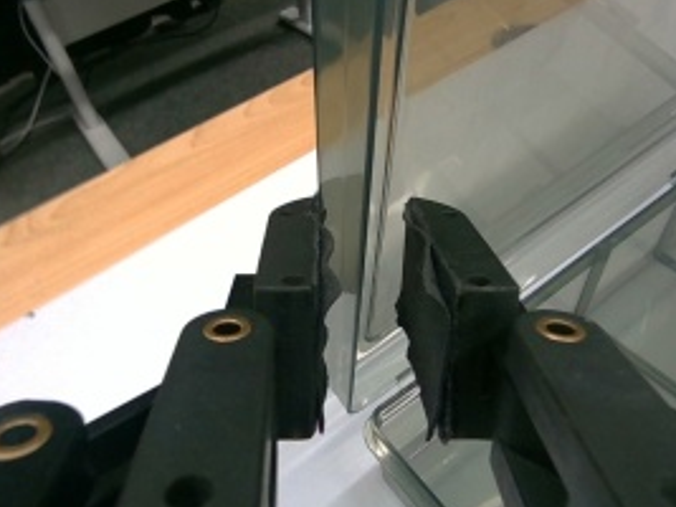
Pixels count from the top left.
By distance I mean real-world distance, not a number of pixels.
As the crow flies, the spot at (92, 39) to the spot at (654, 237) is 76.6 in.
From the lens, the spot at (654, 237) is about 8.4 in away.
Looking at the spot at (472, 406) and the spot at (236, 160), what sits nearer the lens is the spot at (472, 406).
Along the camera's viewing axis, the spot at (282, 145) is 13.2 in out.
